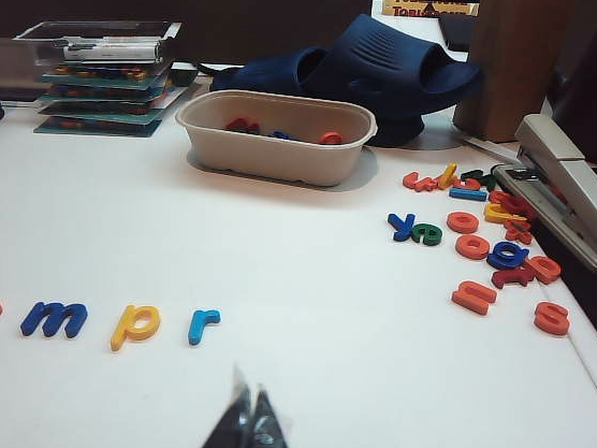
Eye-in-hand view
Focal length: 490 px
distance camera to the spot at (453, 100) (inches): 19
viewer distance to the spot at (236, 105) (inches): 21
the spot at (55, 352) distance to camera (inches): 11
lens-to-spot at (548, 149) distance (inches): 16
distance from camera to the spot at (373, 220) (inches): 16
the spot at (102, 250) distance from lens (inches): 14
